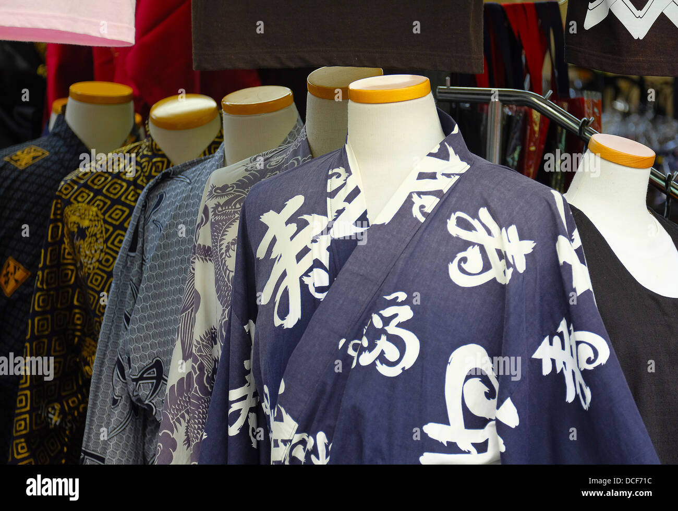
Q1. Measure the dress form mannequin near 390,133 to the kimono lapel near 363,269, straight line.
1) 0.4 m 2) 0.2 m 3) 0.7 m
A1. 2

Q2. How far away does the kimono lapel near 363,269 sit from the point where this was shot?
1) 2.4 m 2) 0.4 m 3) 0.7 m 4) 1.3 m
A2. 4

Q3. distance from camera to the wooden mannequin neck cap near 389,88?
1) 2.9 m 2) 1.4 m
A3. 2

